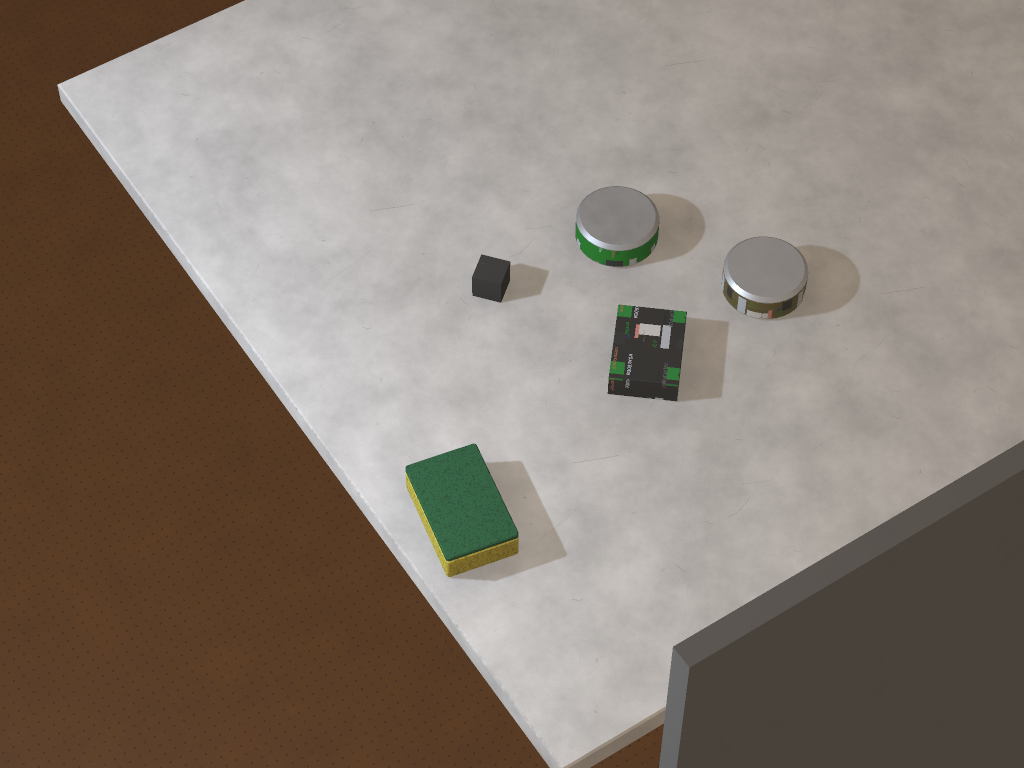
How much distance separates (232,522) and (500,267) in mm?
944

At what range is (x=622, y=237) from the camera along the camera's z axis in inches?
94.98

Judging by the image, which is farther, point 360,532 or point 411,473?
point 360,532

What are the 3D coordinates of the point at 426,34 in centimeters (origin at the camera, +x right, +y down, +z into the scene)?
(-9.4, -38.4, 262.5)

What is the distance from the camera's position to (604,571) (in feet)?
7.296

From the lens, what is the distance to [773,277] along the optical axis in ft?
7.818

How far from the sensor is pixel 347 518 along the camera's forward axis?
10.552 feet

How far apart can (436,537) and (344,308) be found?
31.0cm

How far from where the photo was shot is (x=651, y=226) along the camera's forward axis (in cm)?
242.1

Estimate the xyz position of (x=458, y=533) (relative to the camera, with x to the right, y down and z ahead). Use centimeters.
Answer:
(-4.9, 13.8, 220.7)

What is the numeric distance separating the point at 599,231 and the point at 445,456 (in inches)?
12.34

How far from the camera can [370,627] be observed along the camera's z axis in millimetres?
3118

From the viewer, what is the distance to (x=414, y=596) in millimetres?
3145

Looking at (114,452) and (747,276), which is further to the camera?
(114,452)

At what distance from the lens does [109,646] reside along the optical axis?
3.101 meters

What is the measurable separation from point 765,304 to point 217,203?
1.900 feet

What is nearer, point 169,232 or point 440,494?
point 440,494
